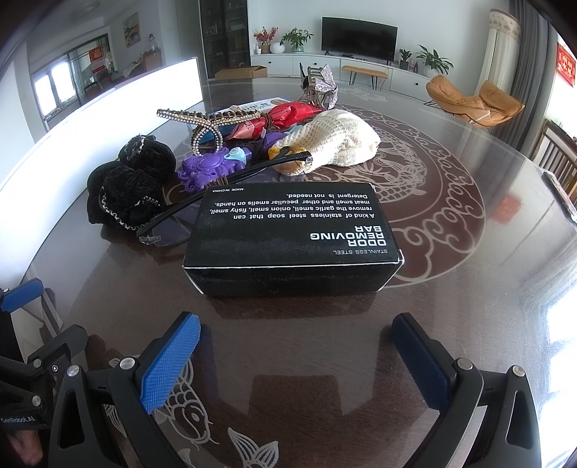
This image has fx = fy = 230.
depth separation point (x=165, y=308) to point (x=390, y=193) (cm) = 6.2
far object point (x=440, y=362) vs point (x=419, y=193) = point (x=419, y=193)
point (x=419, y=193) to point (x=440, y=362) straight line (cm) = 16.4
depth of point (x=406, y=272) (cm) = 13.0
